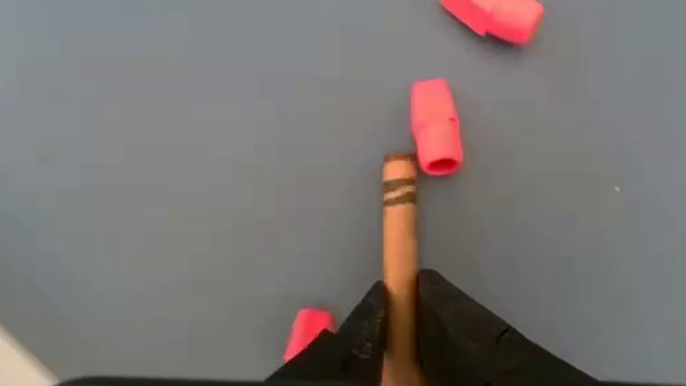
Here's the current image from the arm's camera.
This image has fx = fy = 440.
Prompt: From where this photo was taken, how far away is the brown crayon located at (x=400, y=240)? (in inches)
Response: about 4.0 in

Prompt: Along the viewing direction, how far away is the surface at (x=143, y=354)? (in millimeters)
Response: about 117 mm

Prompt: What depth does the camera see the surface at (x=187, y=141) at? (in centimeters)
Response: about 12.1 cm

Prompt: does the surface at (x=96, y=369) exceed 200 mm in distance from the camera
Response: no

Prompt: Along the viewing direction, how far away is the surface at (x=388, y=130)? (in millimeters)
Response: about 115 mm

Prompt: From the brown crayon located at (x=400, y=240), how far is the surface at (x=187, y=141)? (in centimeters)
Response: about 6.4 cm

